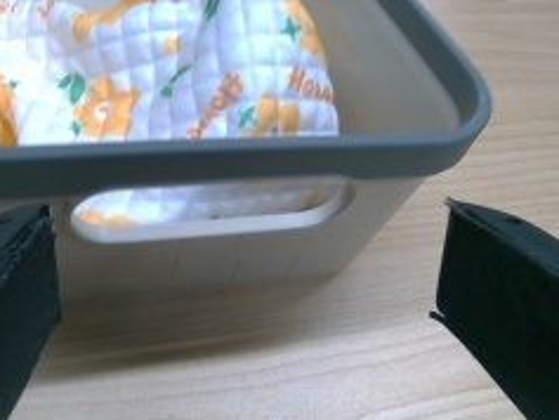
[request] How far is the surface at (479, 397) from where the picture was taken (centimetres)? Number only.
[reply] 21.4
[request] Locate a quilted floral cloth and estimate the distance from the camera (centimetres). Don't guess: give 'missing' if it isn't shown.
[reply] (168, 62), 19.4 centimetres
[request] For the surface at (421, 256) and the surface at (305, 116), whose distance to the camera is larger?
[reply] surface at (421, 256)
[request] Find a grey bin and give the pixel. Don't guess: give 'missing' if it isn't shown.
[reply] (168, 163)
